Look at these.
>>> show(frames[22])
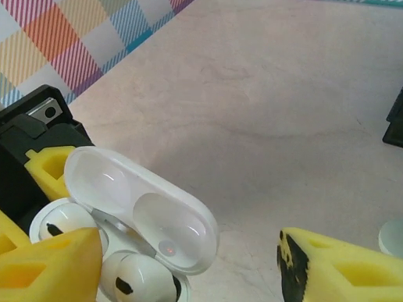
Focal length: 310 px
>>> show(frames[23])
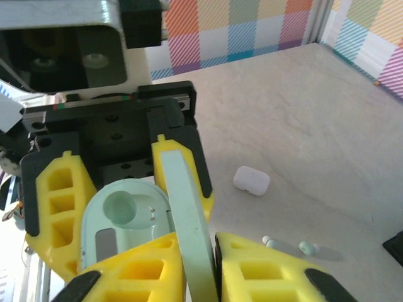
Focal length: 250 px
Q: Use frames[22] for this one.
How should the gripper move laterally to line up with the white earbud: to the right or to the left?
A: Left.
